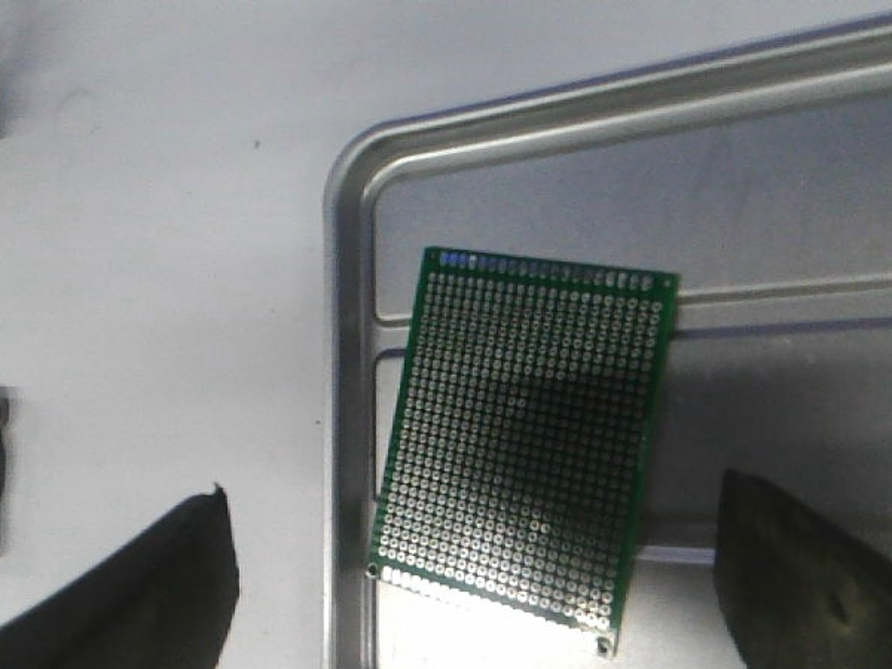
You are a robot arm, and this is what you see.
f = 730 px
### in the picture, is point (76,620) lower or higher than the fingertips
Lower

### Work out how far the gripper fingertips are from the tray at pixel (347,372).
Around 7.7 centimeters

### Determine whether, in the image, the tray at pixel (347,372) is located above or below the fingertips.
Above

